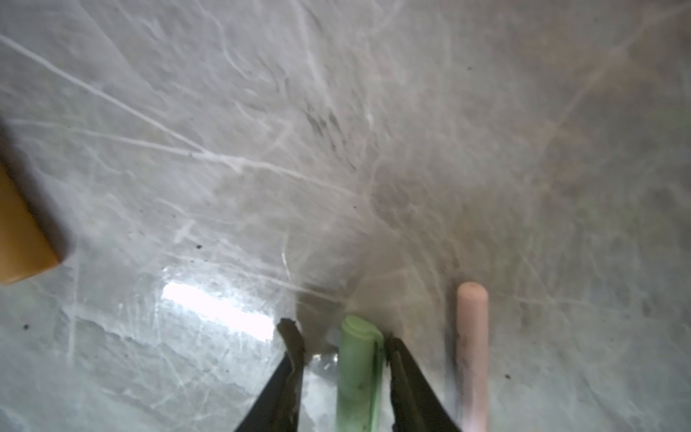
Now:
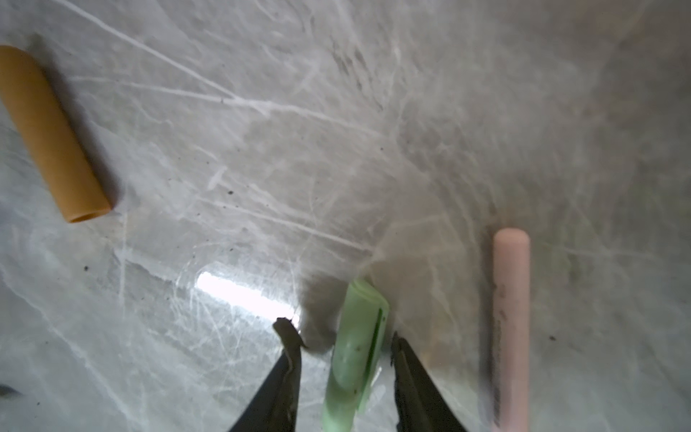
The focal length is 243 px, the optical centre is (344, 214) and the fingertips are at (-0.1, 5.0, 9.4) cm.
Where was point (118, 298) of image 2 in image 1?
[66, 358]
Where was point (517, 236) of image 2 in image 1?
[477, 293]
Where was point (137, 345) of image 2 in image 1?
[88, 407]
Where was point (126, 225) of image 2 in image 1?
[77, 280]
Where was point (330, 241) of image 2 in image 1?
[303, 294]
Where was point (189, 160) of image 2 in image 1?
[153, 213]
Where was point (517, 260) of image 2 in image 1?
[477, 314]
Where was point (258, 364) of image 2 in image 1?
[228, 418]
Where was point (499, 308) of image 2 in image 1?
[461, 356]
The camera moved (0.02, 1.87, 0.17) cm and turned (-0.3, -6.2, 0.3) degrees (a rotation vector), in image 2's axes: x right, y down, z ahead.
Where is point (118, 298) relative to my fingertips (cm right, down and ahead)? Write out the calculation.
In image 1: (66, 358)
Lens distortion: small, but non-square pixels can throw off triangulation
Depth by eye: about 10.5 cm
Right of the camera: about -9.8 cm
Down from the camera: about 3.4 cm
Offset = (right, down, depth) - fingertips = (-9.8, 3.4, 10.5) - (-0.1, 5.0, 9.4) = (-9.7, -1.6, 1.1) cm
Between the fingers? no
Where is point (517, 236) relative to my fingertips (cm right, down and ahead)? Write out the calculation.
In image 1: (477, 293)
Lens distortion: small
Without the rotation = (477, 293) rotated by (0.3, 6.2, -0.3) degrees = (514, 296)
Parallax in y = 296 - 236 = 60 px
Pixels from centre = 296 - 214 = 82 px
Depth = (focal length * move down - pixels from centre * move ahead) / parallax = (243 * 1.87 - 82 * 0.17) / 60 = (454.41 - 13.94) / 60 = 440.47 / 60 = 7.3 cm
Right of the camera = (x - centre x) * depth / focal length = (517 - 344) * 7.3 / 243 = 5.2 cm
Down from the camera = (y - centre y) * depth / focal length = (236 - 214) * 7.3 / 243 = 0.7 cm
Offset = (right, down, depth) - fingertips = (5.2, 0.7, 7.3) - (-0.1, 5.0, 9.4) = (5.3, -4.3, -2.1) cm
Between the fingers? no
